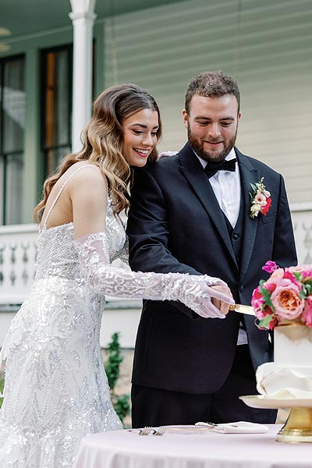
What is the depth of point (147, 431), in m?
3.277
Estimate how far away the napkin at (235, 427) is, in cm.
333.0
